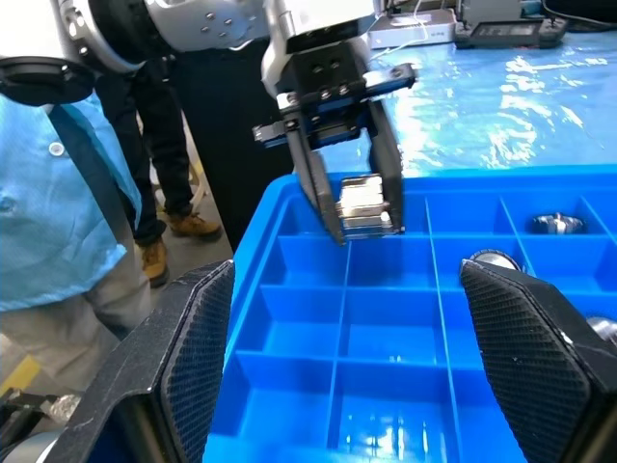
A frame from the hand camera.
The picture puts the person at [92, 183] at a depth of 61.0 centimeters.
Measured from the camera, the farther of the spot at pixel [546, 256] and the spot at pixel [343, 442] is the spot at pixel [546, 256].
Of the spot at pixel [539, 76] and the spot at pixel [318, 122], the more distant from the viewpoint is the spot at pixel [539, 76].
